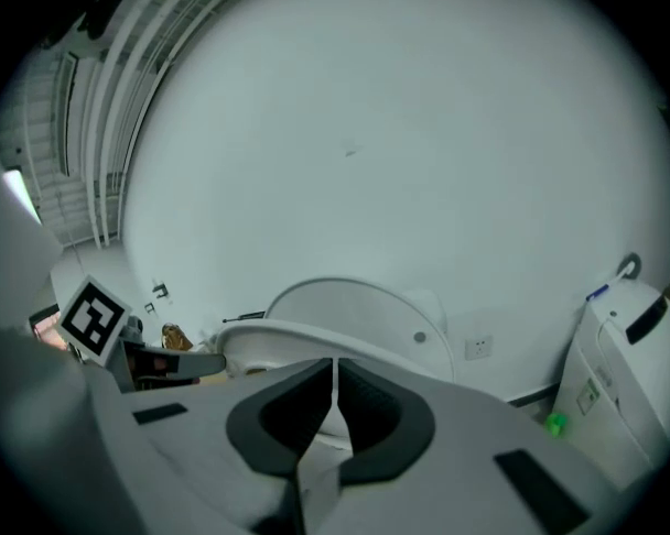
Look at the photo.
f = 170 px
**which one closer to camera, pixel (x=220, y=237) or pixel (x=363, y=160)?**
pixel (x=363, y=160)

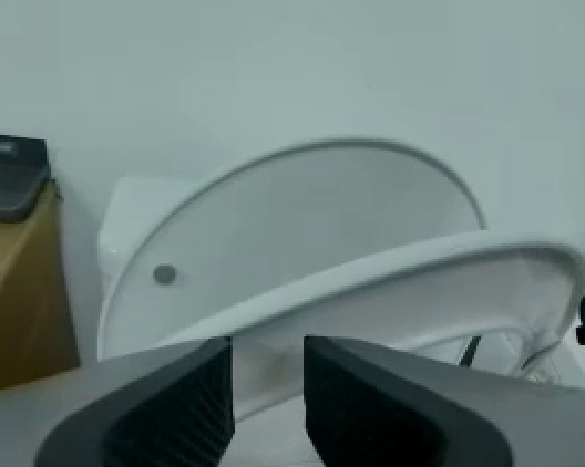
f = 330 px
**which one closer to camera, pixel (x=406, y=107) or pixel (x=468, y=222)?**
pixel (x=468, y=222)

